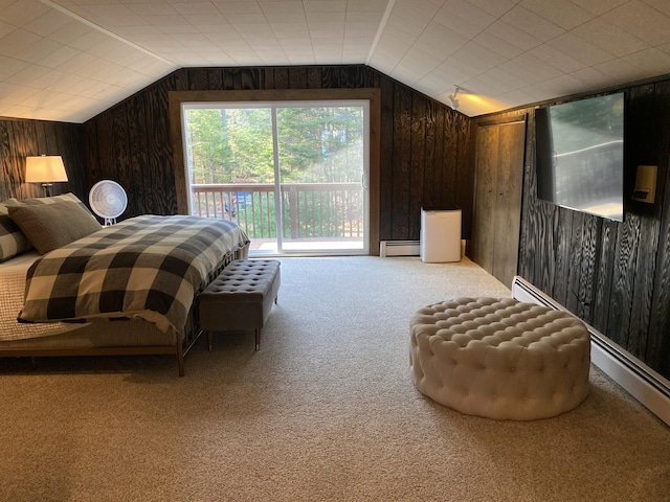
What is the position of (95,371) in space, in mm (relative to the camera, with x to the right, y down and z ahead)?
(-1525, 771, 2980)

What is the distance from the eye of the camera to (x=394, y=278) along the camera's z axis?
4.93 meters

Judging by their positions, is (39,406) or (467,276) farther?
(467,276)

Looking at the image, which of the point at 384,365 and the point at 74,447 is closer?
the point at 74,447

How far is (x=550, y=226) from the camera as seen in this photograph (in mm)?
3674

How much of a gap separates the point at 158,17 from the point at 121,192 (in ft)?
7.80

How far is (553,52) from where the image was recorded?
103 inches

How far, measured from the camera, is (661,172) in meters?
2.38

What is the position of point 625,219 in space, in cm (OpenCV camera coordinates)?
(166, -18, 267)

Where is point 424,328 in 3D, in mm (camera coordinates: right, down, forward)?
(499, 434, 2604)

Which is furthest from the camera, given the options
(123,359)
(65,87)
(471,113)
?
(471,113)

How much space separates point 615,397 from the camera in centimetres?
255

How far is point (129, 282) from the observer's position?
110 inches

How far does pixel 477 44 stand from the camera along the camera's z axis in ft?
10.1

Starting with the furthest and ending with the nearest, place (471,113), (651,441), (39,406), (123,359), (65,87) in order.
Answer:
(471,113), (65,87), (123,359), (39,406), (651,441)

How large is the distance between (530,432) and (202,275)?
2.16 metres

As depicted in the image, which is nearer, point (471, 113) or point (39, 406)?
point (39, 406)

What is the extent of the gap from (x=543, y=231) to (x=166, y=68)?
4.31 meters

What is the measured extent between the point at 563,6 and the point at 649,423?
203 cm

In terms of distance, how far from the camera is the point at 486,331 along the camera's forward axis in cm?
256

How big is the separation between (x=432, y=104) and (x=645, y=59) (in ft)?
11.4

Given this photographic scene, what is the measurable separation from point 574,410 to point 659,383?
1.41 ft

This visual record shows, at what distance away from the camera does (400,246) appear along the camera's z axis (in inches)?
232
